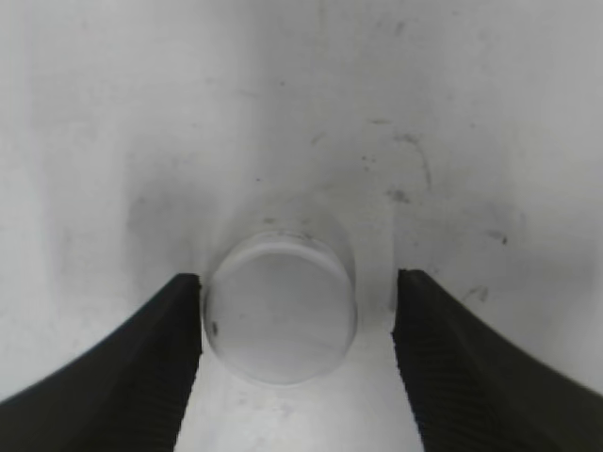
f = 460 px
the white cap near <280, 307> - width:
4 centimeters
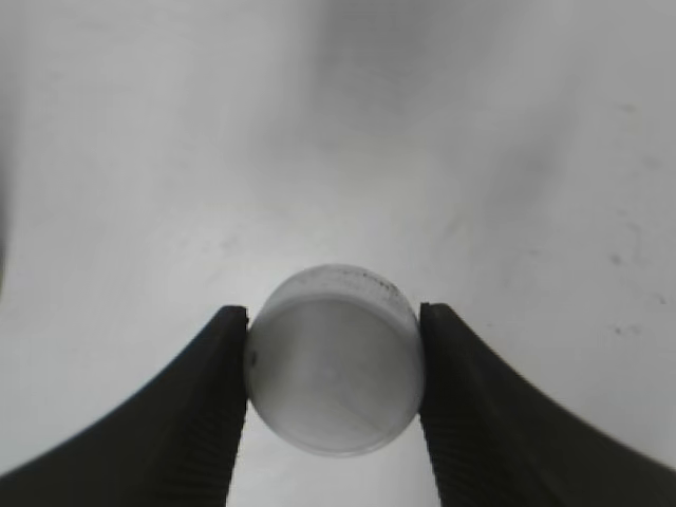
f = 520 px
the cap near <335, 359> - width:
4 centimeters
